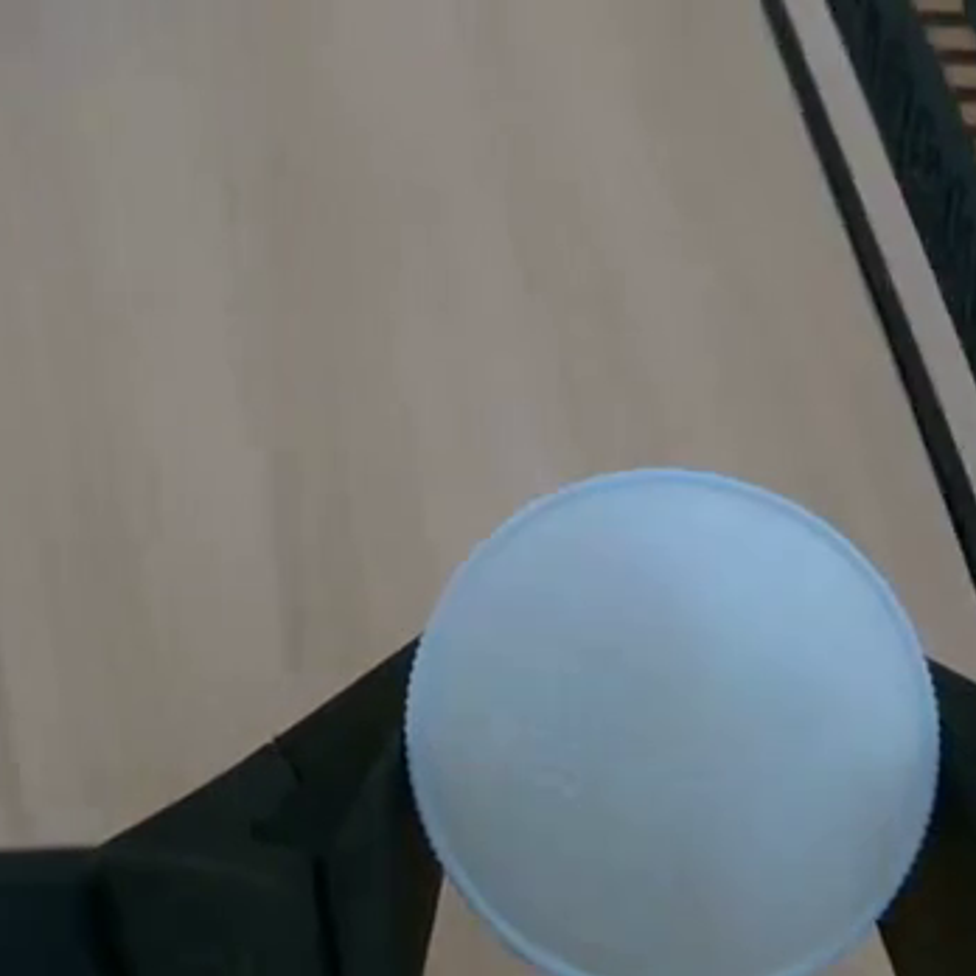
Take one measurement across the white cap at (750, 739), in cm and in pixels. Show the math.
True size ≈ 4.4 cm
Edge pixels: (408, 739), (935, 739)
Apparent size = 935 - 408 = 527 px
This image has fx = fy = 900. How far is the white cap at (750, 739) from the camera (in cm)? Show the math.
Depth = focal length × true size / apparent size = 900 × 4.4 / 527 = 7.5 cm
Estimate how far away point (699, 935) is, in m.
0.07
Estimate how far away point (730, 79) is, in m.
0.21
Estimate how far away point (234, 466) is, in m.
0.18
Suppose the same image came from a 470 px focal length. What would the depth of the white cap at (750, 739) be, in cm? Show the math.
Depth = focal length × true size / apparent size = 470 × 4.4 / 527 = 3.9 cm
